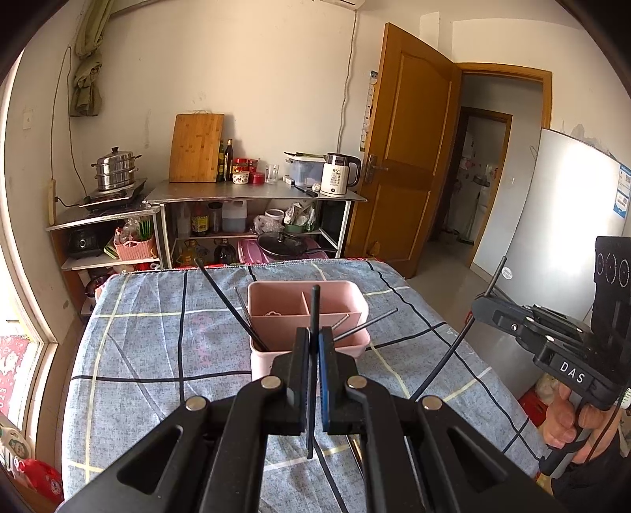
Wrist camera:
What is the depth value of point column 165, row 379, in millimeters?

291 millimeters or so.

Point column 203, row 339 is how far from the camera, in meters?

Point column 203, row 339 sits about 0.369 meters away.

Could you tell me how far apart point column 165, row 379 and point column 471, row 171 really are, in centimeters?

roughly 411.5 centimeters

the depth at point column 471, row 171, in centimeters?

Roughly 291.8 centimeters.

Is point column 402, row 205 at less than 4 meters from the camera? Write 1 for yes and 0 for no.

1

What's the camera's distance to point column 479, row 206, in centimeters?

About 321.2 centimeters from the camera.

